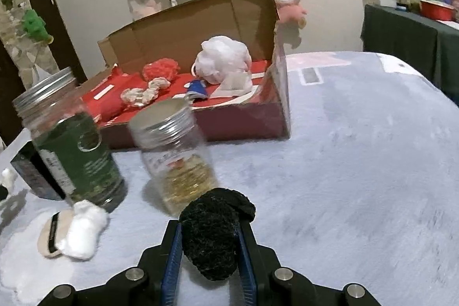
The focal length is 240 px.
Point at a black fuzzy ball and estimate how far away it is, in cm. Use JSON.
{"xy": [210, 230], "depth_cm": 10.3}
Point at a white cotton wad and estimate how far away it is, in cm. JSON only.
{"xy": [85, 230], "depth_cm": 16.6}
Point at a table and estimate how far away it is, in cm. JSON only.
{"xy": [385, 171], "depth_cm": 14.6}
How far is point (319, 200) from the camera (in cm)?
14.9
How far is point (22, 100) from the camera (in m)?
0.134
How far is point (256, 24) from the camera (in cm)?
36.0
